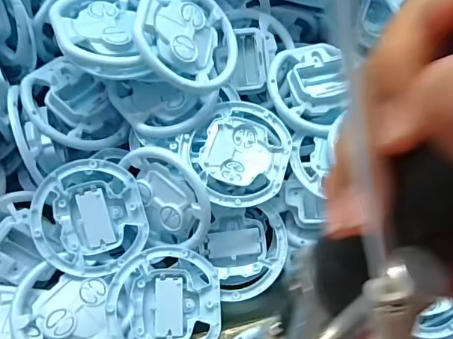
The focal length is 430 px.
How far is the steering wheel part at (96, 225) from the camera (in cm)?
40.3
